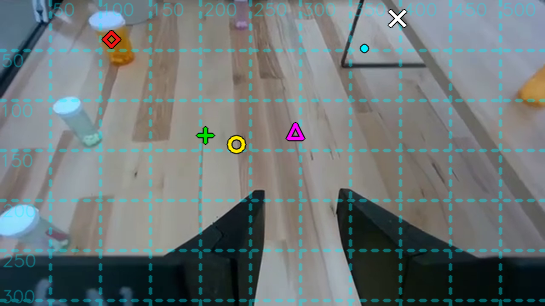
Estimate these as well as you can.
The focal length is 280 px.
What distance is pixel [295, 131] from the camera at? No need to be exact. 38 cm.
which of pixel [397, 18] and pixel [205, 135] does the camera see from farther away Pixel [205, 135].
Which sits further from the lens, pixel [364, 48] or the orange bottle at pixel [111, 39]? Pixel [364, 48].
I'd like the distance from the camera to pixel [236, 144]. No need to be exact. 36 cm.
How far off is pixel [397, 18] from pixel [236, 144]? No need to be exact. 24 cm.
